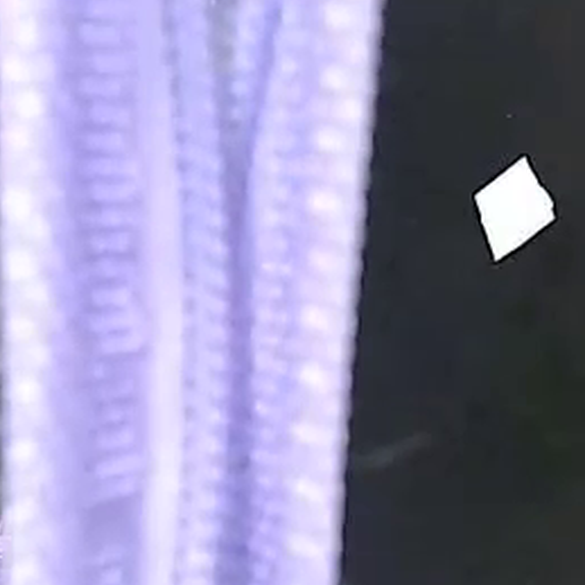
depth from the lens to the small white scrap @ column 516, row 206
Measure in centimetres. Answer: 30.4 centimetres
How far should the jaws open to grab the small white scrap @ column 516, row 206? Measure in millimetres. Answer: 22 millimetres
